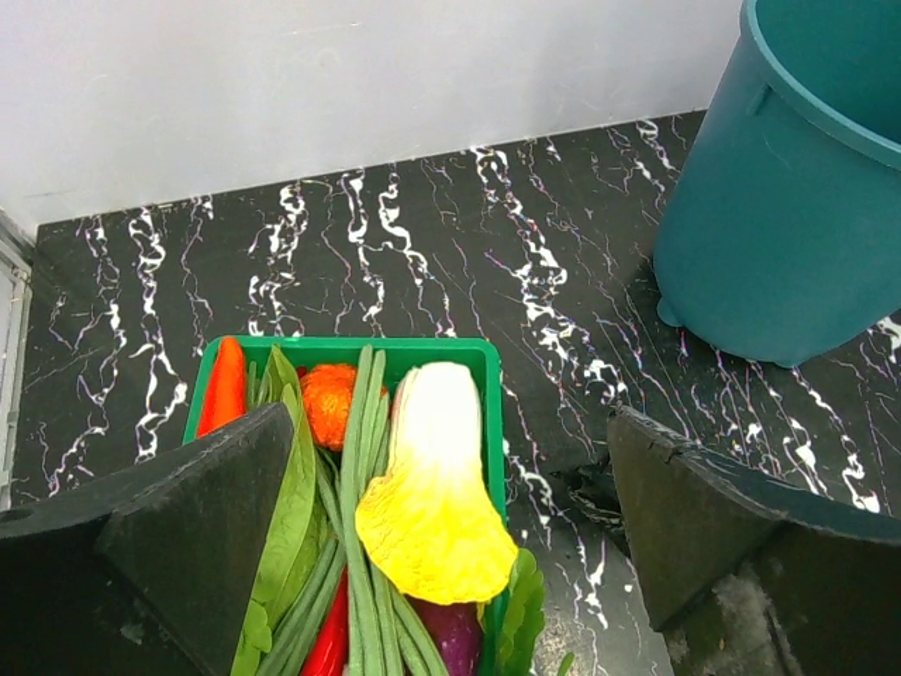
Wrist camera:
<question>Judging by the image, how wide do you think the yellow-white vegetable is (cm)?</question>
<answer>9.2 cm.</answer>
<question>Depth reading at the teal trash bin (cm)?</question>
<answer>39.1 cm.</answer>
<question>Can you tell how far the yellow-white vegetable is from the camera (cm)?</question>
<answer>35.0 cm.</answer>
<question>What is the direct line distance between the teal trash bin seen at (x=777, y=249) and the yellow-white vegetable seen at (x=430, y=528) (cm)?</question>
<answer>31.2 cm.</answer>
